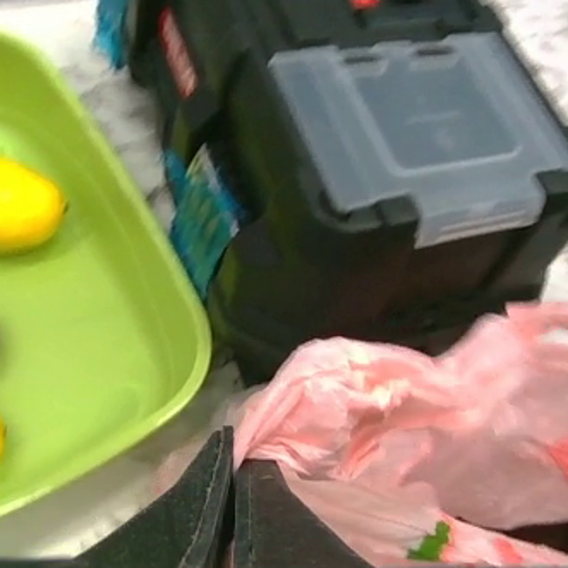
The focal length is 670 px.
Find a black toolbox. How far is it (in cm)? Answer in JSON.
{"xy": [378, 177], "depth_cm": 32.3}
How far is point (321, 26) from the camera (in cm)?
36.2
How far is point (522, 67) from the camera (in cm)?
38.1
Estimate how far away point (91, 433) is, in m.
0.451
